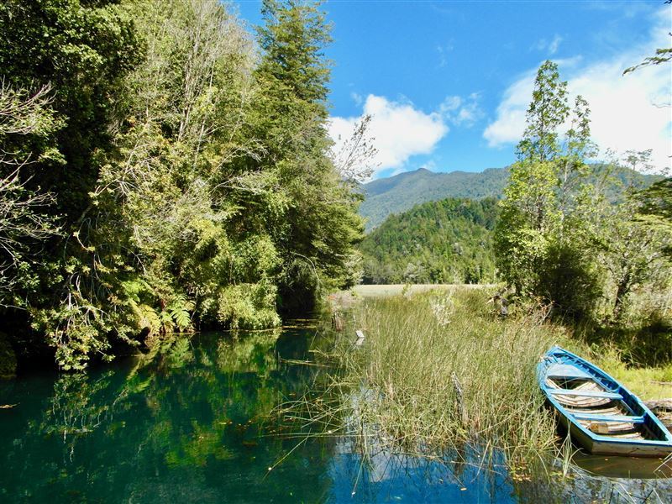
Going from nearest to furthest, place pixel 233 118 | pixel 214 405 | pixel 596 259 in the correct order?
pixel 214 405 → pixel 596 259 → pixel 233 118

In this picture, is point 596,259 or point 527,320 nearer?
point 527,320

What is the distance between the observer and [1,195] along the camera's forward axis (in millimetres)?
6676

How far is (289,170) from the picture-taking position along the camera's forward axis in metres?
17.2

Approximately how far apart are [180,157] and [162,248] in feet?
8.64

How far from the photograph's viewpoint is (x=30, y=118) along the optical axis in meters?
6.58

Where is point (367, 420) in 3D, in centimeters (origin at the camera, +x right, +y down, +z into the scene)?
(42, 225, 563)

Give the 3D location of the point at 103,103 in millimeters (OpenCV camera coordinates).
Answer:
(-4636, -2960, 8398)

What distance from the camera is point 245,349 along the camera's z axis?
1213 centimetres

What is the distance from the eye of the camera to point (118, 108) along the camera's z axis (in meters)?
9.45

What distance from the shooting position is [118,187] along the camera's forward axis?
8.83m

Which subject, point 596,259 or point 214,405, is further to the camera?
point 596,259

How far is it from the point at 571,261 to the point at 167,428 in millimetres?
9518

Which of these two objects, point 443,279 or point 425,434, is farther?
point 443,279

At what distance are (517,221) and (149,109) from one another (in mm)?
10795

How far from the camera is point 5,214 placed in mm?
6512

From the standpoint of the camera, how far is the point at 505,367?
5.70 meters

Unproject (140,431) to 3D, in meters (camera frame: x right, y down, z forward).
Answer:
(-2.84, 2.61, 6.12)

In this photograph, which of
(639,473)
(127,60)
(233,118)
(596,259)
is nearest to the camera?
(639,473)

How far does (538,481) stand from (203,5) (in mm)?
15885

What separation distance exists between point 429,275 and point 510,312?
5444cm

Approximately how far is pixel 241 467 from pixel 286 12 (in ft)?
72.5

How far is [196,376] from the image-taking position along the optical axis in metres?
9.05
